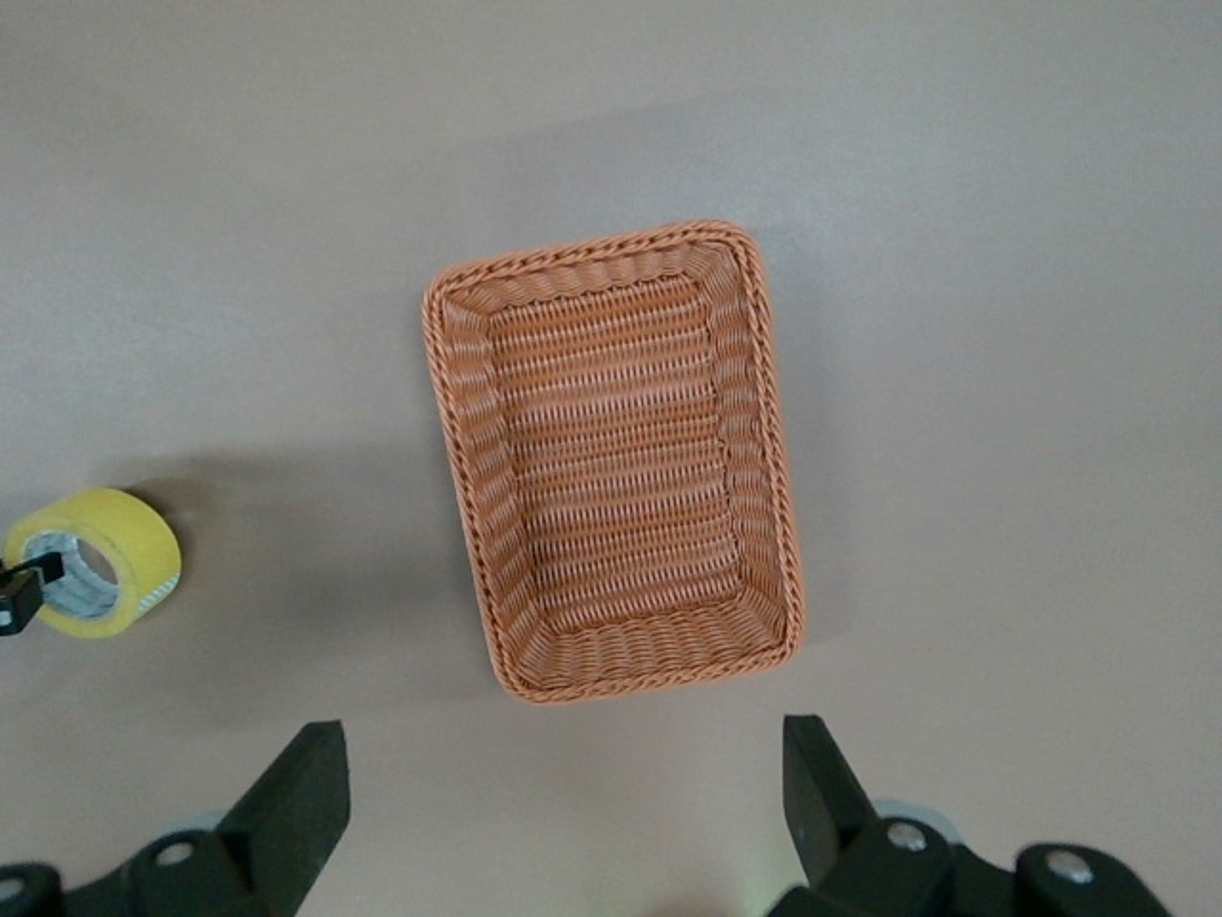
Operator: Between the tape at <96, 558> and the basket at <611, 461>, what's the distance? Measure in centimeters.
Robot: Just about 41.4 cm.
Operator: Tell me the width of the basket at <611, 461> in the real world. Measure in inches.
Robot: Around 9.7 in, I'd say.
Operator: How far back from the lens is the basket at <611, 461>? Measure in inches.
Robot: Looks like 23.7 in.
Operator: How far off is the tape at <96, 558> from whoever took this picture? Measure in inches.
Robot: I'd say 22.7 in.
